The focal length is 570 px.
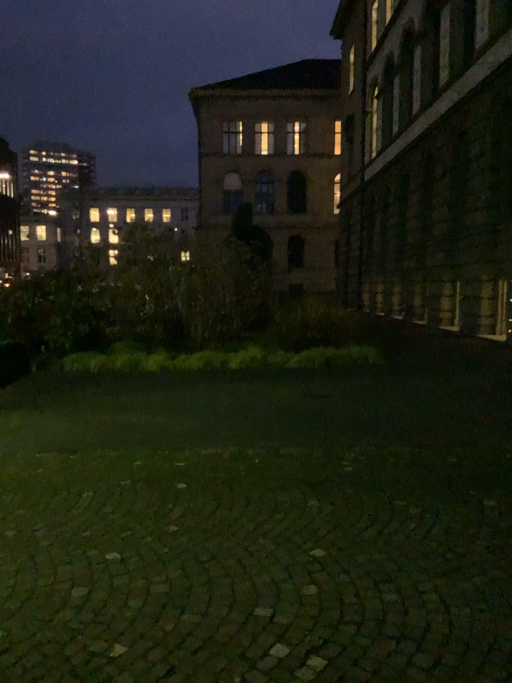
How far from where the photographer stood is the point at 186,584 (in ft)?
10.1

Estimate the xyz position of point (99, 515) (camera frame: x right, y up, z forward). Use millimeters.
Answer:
(-1103, -1277, 4016)

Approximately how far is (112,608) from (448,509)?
7.81 ft

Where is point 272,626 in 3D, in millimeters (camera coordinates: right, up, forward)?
(80, -1378, 2678)

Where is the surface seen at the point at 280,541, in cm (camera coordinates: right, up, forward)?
(16, -130, 356)

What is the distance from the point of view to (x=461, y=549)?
3438 millimetres

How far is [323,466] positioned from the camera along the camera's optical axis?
4871 mm

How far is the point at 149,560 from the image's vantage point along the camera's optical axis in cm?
335

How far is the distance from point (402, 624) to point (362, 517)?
1.21m

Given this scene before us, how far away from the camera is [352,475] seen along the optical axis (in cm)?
468

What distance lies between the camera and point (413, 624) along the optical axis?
8.83 ft

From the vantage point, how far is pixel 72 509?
162 inches

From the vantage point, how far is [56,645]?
258 cm

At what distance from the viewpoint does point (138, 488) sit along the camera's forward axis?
4.50 metres
